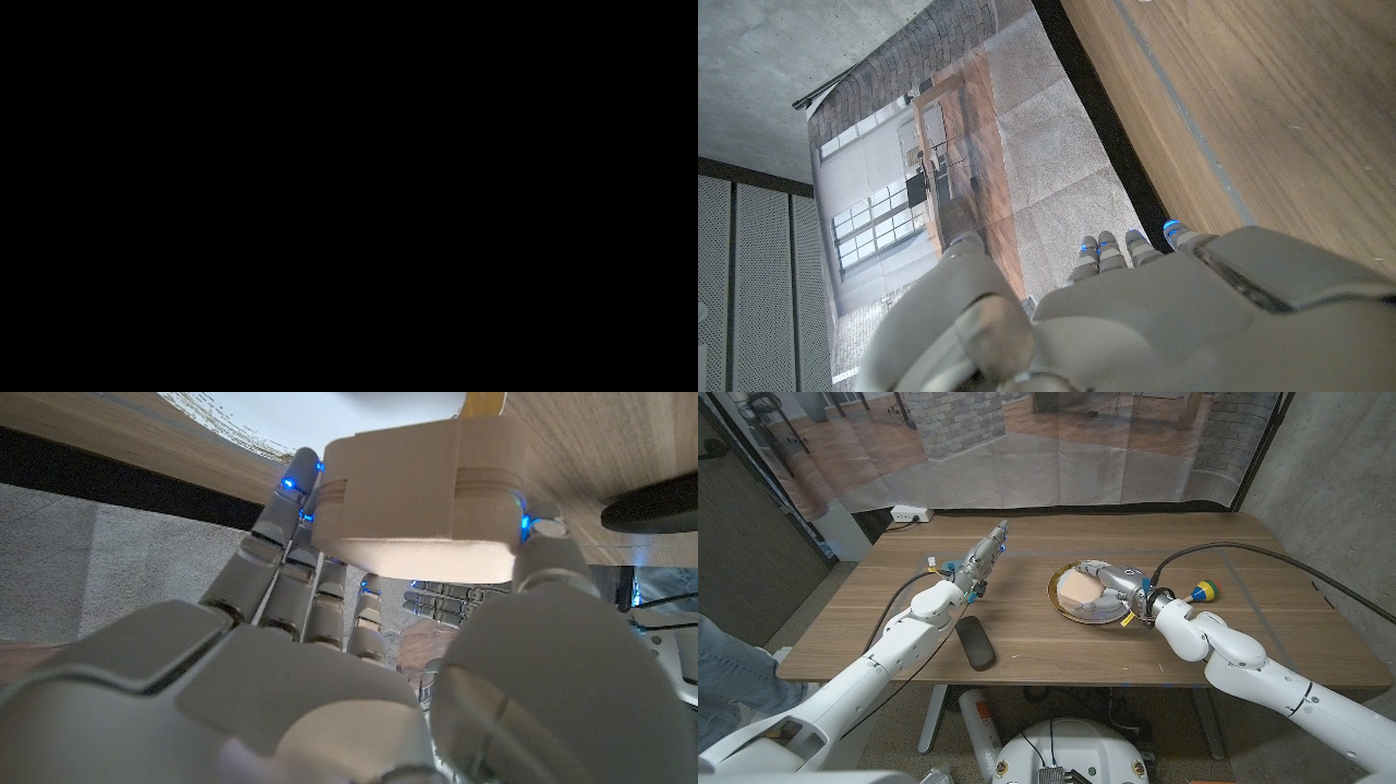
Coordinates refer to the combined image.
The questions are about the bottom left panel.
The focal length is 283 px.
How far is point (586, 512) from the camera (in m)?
0.38
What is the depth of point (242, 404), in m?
0.24
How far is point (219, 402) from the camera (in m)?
0.24
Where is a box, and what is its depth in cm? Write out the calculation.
Position in the image: (414, 499)
Opposite edges: (319, 487), (515, 502)
Size in pixels = √((515 − 319)² + (502 − 487)²) = 197 px
Real size ≈ 8.0 cm
Depth = focal length × real size / size in pixels = 283 × 8.0 / 197 = 11.5 cm
